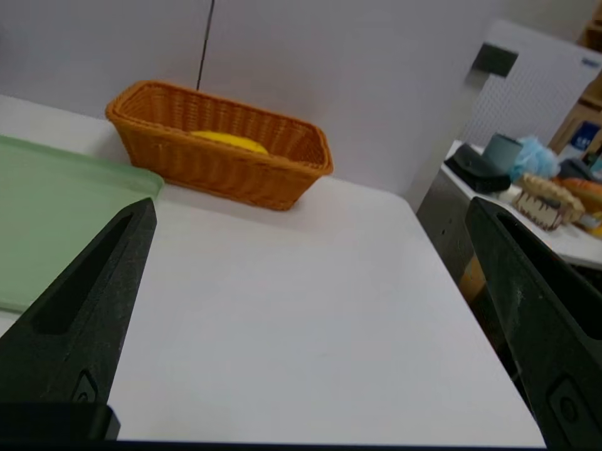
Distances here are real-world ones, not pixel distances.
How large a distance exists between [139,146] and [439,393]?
0.434 m

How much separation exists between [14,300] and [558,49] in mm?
2011

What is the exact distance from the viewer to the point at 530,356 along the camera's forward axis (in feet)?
0.290

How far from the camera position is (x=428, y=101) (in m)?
0.679

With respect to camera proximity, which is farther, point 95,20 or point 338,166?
point 338,166

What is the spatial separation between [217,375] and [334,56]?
50.3cm

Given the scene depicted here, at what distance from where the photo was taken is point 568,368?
76 mm

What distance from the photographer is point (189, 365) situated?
317 millimetres

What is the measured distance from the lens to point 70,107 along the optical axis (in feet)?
2.095

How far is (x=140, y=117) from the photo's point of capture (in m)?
0.568

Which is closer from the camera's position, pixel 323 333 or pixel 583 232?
pixel 323 333

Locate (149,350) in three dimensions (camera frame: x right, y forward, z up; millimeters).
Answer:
(-121, 316, -100)

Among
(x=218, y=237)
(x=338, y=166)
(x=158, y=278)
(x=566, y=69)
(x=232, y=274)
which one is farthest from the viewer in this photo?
(x=566, y=69)

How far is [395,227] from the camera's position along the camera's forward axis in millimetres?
648

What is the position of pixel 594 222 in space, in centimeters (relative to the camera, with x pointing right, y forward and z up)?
(62.4, 90.6, 0.7)

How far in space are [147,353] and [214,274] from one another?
121 millimetres

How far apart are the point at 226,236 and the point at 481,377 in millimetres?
310

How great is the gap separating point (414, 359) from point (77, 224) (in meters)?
0.370

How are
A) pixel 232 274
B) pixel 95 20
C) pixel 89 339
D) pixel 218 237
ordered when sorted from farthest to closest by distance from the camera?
pixel 95 20
pixel 218 237
pixel 232 274
pixel 89 339

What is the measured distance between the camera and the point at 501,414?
382 millimetres

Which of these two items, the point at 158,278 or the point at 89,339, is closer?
the point at 89,339

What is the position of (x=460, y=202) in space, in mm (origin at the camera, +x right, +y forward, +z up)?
(433, 1139, 64)

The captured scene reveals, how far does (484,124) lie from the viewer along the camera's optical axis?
182.2 centimetres
